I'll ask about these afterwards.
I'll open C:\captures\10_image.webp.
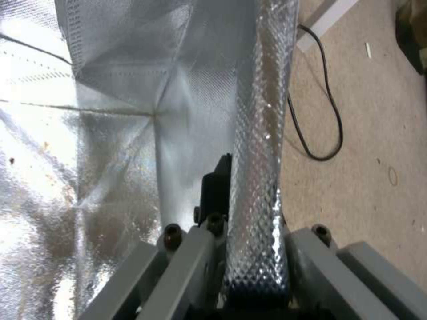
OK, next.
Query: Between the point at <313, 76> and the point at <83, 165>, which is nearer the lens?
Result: The point at <83, 165>.
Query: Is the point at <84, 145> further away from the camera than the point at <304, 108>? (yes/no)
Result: No.
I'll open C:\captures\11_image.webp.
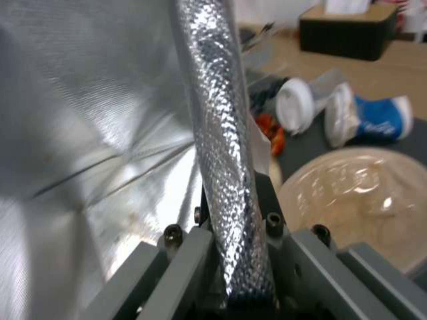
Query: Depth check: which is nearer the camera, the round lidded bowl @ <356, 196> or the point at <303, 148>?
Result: The round lidded bowl @ <356, 196>.
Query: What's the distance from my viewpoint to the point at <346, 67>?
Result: Approx. 58.0 centimeters.
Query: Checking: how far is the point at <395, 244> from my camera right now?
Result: Approx. 25.7 centimeters.
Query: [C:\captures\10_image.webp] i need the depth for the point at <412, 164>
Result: Approx. 62.2 centimeters.
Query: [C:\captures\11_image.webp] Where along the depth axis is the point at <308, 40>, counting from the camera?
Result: Approx. 65.3 centimeters.
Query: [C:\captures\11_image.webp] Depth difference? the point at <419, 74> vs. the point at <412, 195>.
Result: Approx. 22.2 centimeters.
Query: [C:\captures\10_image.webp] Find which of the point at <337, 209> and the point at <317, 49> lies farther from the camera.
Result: The point at <317, 49>.
